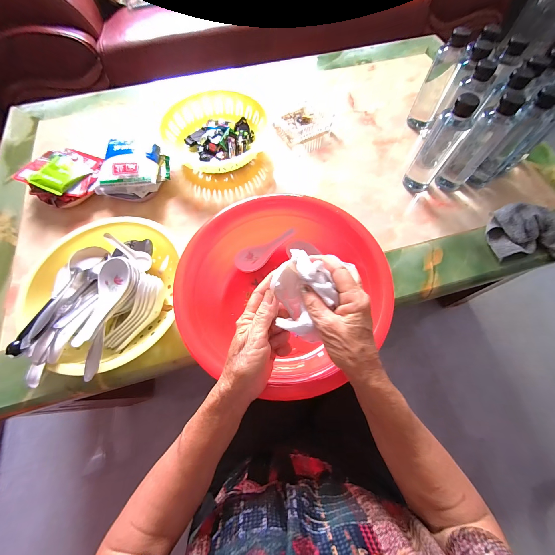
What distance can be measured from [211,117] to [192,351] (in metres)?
0.57

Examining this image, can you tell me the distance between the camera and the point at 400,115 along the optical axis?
0.64 metres

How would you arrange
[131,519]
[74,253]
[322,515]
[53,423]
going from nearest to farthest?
[131,519], [322,515], [74,253], [53,423]

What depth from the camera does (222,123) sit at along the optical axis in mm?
591

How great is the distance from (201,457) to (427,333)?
859mm

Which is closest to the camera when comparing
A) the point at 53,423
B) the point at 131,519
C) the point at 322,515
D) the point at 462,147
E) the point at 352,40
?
the point at 131,519

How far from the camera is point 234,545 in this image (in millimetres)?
233

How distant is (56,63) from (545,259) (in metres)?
1.58

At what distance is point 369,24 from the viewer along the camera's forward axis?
1.11m

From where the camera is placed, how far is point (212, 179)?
1.848ft

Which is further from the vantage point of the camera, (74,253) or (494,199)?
(494,199)

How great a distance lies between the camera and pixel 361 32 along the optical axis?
3.679 ft

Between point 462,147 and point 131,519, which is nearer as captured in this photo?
point 131,519

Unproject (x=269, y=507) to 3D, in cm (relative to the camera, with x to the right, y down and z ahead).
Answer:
(-0.8, 24.8, 27.0)

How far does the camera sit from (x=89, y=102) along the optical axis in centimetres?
68.9

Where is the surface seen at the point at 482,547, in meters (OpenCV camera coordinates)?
(0.173, 0.228, 0.211)

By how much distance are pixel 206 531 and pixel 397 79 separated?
102.6cm

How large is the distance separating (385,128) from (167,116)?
0.52m

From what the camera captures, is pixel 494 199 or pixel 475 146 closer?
pixel 475 146

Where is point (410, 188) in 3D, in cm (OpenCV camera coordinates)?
(29.0, -19.3, 54.4)

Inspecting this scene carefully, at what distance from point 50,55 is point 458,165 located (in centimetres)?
137.6

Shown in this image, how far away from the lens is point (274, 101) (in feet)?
2.19

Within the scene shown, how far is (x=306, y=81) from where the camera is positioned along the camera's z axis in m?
0.70
